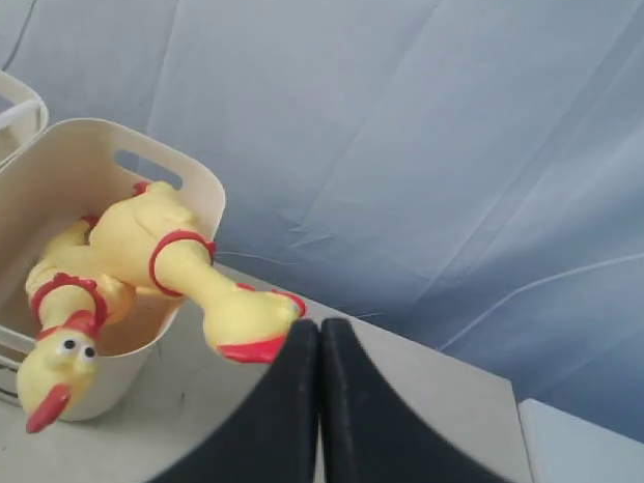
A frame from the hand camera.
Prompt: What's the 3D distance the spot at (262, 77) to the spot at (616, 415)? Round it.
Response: 86 centimeters.

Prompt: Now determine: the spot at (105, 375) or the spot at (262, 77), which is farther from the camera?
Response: The spot at (262, 77).

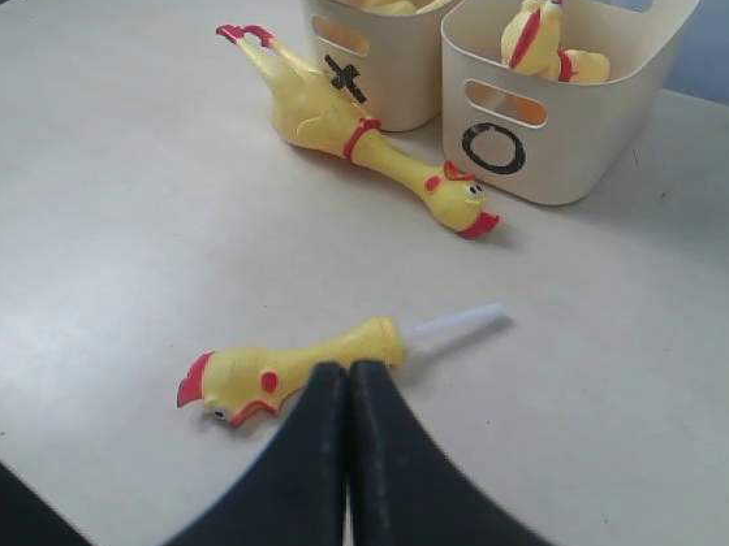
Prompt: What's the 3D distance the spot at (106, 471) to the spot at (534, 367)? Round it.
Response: 32 centimeters.

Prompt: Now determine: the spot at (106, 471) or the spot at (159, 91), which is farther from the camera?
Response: The spot at (159, 91).

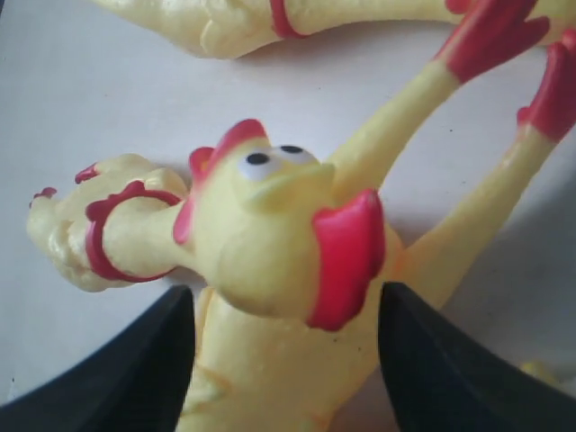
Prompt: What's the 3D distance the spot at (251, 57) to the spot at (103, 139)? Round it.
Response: 19 centimeters.

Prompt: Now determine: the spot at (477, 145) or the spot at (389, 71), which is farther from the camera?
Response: The spot at (389, 71).

